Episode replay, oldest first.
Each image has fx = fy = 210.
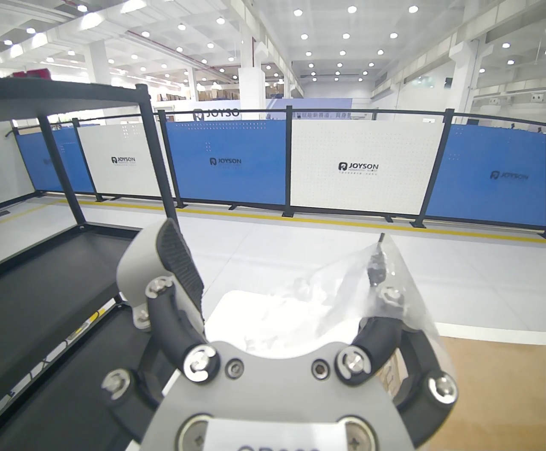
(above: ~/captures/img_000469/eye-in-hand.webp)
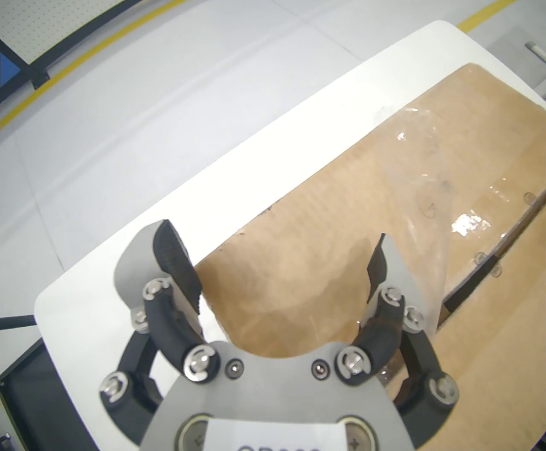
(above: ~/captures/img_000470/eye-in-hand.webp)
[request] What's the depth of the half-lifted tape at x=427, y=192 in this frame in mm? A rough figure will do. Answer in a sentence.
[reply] The half-lifted tape at x=427, y=192 appears at a camera distance of 140 mm.
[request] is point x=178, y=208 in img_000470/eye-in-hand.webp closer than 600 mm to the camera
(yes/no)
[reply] yes
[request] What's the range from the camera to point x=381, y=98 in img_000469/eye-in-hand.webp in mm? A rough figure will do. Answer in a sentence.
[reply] Point x=381, y=98 in img_000469/eye-in-hand.webp sits 6275 mm from the camera.
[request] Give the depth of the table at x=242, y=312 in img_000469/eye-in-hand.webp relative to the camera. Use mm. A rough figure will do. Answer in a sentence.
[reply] The z-distance from the camera to the table at x=242, y=312 in img_000469/eye-in-hand.webp is 458 mm.
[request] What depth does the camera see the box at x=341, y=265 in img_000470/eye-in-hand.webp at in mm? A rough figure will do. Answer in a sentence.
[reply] From the lens, the box at x=341, y=265 in img_000470/eye-in-hand.webp is about 128 mm away.
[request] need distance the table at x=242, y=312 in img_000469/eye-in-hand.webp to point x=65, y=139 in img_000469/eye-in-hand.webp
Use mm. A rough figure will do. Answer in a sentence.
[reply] Point x=65, y=139 in img_000469/eye-in-hand.webp lies at a distance from the table at x=242, y=312 in img_000469/eye-in-hand.webp of about 3749 mm.
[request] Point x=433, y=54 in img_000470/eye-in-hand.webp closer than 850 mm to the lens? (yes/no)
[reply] yes
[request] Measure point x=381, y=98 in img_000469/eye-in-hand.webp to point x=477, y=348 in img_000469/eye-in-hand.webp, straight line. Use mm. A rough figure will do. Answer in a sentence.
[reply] The vector from point x=381, y=98 in img_000469/eye-in-hand.webp to point x=477, y=348 in img_000469/eye-in-hand.webp has a length of 7983 mm.
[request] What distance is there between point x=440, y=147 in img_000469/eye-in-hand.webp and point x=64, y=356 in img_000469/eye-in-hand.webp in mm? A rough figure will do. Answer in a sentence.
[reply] From point x=440, y=147 in img_000469/eye-in-hand.webp to point x=64, y=356 in img_000469/eye-in-hand.webp it is 2849 mm.
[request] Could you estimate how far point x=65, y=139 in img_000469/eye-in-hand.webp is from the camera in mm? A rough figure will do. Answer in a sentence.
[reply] The camera's distance to point x=65, y=139 in img_000469/eye-in-hand.webp comes out to 2552 mm.
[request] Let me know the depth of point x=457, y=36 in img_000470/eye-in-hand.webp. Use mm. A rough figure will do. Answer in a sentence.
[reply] The camera is separated from point x=457, y=36 in img_000470/eye-in-hand.webp by 392 mm.
